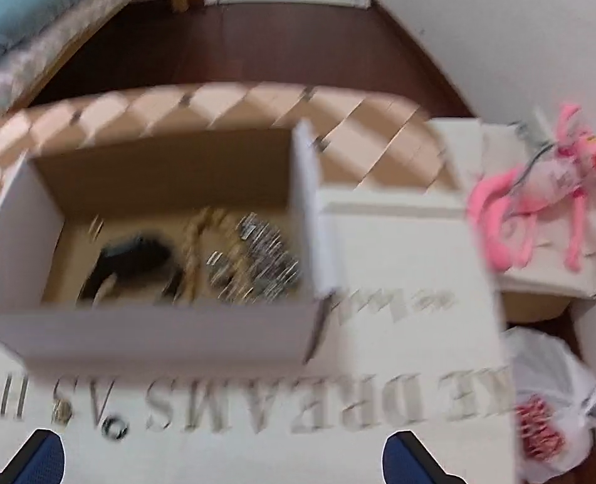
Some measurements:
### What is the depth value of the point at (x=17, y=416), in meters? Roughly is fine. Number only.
0.17

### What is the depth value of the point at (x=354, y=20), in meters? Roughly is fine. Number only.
1.87

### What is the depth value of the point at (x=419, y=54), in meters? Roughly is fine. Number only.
1.53

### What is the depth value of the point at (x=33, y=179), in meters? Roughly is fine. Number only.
0.21

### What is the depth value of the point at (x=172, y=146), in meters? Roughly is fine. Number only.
0.23

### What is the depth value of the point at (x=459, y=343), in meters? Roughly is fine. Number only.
0.22

